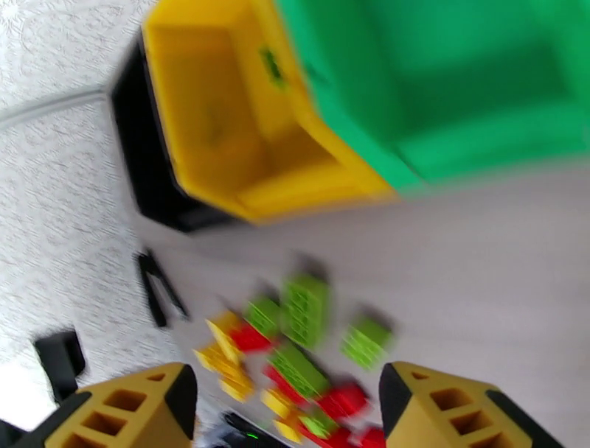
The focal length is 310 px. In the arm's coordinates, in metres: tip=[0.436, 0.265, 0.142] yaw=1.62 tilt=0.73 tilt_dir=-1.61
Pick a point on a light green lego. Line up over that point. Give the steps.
Light green lego: at (365, 341)
Going straight down, the gripper lands at: (434, 243)
Error right in the picture: about -0.029 m
Error up in the picture: about -0.085 m
Picture right, in the arm's axes = (cos(yaw), sin(yaw)) = (cos(1.62), sin(1.62)) = (-0.049, 0.999)
Picture up, in the arm's axes = (-sin(yaw), cos(yaw)) = (-0.999, -0.049)
Move = error right * picture right + error up * picture up = -0.029 * (-0.049, 0.999) + (-0.085) * (-0.999, -0.049) = (0.086, -0.025) m
New position = tip + move = (0.436, 0.265) + (0.086, -0.025) = (0.522, 0.240) m
Length of the move = sqrt(0.086^2 + (-0.025)^2) = 0.090 m
Lined up already (within 0.02 m)? 0.090 >= 0.02, so no
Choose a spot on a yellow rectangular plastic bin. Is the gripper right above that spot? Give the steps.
Yellow rectangular plastic bin: at (253, 149)
Going straight down, the gripper lands at: (434, 243)
Error right in the picture: about -0.134 m
Error up in the picture: about 0.042 m
Picture right, in the arm's axes = (cos(yaw), sin(yaw)) = (cos(1.62), sin(1.62)) = (-0.049, 0.999)
Picture up, in the arm's axes = (-sin(yaw), cos(yaw)) = (-0.999, -0.049)
Move = error right * picture right + error up * picture up = -0.134 * (-0.049, 0.999) + 0.042 * (-0.999, -0.049) = (-0.035, -0.136) m
New position = tip + move = (0.436, 0.265) + (-0.035, -0.136) = (0.401, 0.129) m
Length of the move = sqrt((-0.035)^2 + (-0.136)^2) = 0.140 m
Lined up (within 0.02 m)? 0.140 >= 0.02, so no
